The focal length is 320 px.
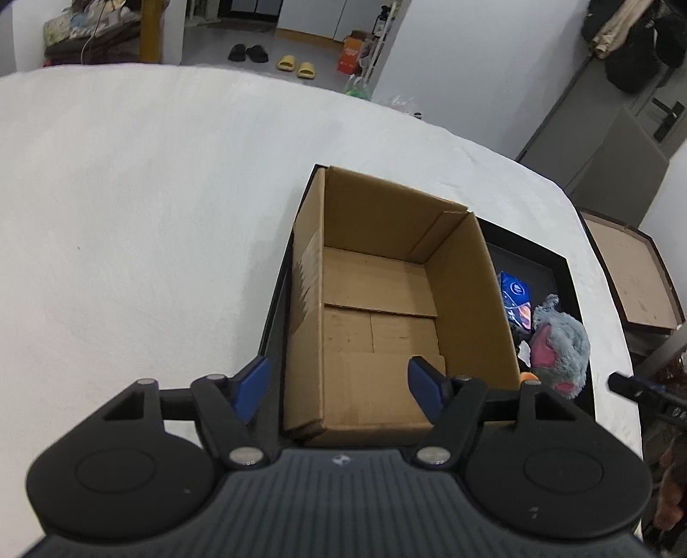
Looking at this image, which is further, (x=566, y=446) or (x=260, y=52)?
(x=260, y=52)

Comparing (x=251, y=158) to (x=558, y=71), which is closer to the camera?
(x=251, y=158)

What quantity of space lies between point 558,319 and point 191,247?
0.407 metres

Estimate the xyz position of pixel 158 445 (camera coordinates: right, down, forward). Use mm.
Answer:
(-40, 36, 57)

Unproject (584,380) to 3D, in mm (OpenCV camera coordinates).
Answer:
(280, 109, 275)

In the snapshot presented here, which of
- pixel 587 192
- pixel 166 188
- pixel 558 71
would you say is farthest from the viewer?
pixel 558 71

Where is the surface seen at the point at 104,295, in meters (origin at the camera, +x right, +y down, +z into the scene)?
(-0.215, 0.010, 0.235)

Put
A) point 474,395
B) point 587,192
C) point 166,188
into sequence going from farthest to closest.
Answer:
point 587,192, point 166,188, point 474,395

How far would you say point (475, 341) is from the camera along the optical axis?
0.822ft

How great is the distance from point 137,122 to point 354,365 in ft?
1.527

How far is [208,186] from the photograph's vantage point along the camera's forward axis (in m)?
0.341

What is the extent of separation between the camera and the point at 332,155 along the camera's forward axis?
1.449 feet

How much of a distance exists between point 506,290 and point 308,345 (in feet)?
0.914

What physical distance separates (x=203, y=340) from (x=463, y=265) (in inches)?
9.40

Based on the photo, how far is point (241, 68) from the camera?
1.440 m

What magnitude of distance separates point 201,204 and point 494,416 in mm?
337

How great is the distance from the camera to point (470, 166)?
22.09 inches

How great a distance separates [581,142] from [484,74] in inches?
21.65

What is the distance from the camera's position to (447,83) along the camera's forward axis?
4.017ft

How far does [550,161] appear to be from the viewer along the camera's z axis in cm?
122.7

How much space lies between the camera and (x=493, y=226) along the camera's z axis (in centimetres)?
40.4

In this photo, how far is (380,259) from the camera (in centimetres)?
32.6

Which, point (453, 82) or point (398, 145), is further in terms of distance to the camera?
point (453, 82)
